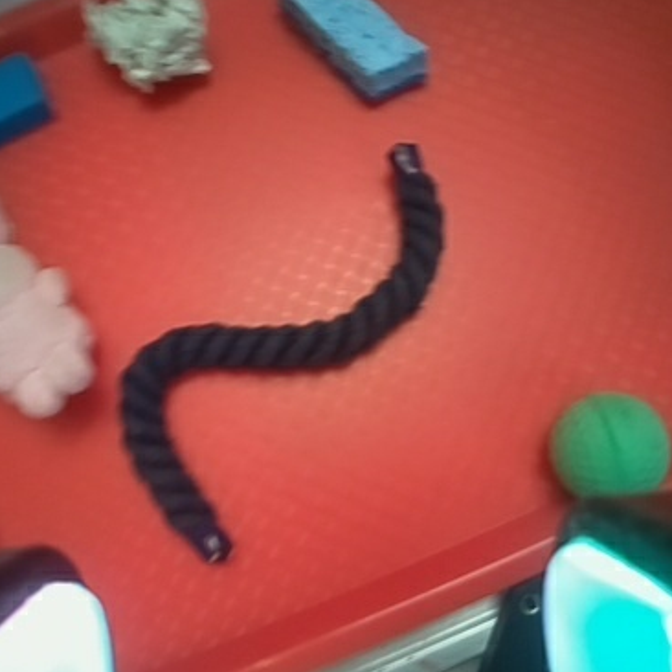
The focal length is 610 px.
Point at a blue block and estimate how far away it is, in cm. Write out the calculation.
Location: (355, 33)
Endpoints: (327, 53), (376, 4)
Span in the image = √((376 - 327)² + (53 - 4)²) = 69 px
Actual span ≈ 2.8 cm
Depth = focal length × actual span / span in the image = 610 × 2.8 / 69 = 24.8 cm
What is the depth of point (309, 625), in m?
0.211
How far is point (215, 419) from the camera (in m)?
0.233
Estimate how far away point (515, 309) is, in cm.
23.7
